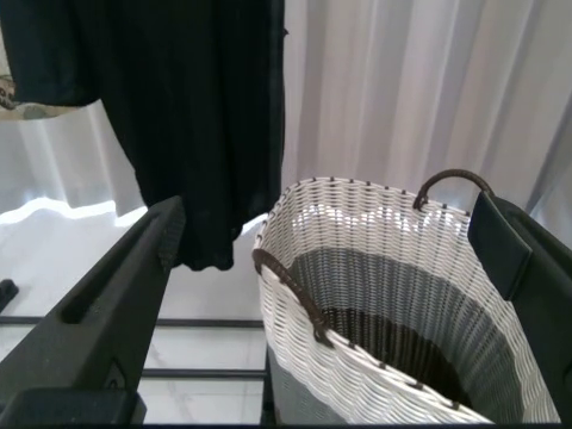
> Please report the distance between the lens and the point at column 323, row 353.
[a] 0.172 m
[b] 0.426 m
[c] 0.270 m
[b] 0.426 m
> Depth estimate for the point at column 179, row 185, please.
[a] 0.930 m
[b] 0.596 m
[b] 0.596 m
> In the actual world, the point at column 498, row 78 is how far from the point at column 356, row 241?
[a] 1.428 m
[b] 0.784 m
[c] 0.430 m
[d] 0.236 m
[b] 0.784 m
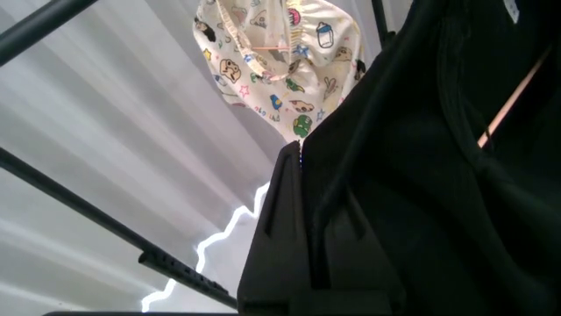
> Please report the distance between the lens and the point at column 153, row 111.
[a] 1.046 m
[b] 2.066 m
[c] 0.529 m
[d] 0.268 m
[a] 1.046 m
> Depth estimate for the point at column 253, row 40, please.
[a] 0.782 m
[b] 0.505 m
[b] 0.505 m
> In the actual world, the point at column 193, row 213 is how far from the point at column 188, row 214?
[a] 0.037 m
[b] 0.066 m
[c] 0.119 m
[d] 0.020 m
[d] 0.020 m
